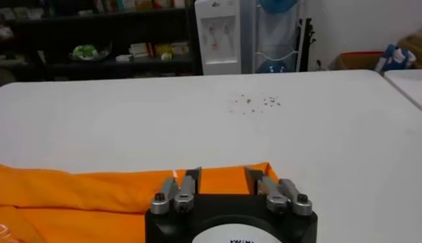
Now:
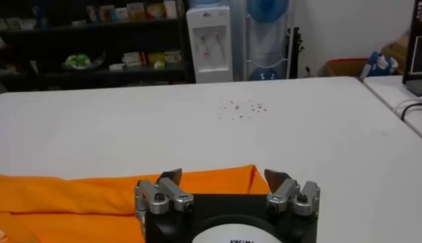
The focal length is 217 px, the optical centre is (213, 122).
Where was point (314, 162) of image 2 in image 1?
[332, 162]
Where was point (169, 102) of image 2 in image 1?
[177, 94]
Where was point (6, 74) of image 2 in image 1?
[15, 65]
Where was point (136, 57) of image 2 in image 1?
[143, 48]
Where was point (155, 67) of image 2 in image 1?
[162, 59]
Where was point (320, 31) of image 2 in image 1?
[333, 22]
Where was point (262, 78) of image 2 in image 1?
[271, 71]
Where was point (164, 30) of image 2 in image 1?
[171, 21]
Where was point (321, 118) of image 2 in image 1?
[339, 114]
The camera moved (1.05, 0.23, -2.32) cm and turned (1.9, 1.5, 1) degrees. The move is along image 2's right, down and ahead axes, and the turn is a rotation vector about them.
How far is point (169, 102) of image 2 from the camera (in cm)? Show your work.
In image 1: (177, 94)
Lens distortion: small
Corrected for the turn = (177, 94) rotated by (-1.9, -1.5, -1) degrees = (171, 102)
Disparity in x = 171 - 169 = 2 px, too small to triangulate
Depth by eye ≈ 60.3 cm
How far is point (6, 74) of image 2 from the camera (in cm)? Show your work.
In image 1: (15, 65)
Lens distortion: small
Corrected for the turn = (15, 65) rotated by (-1.9, -1.5, -1) degrees = (5, 75)
Disparity in x = 5 - 6 = -1 px, too small to triangulate
Depth by eye ≈ 205.1 cm
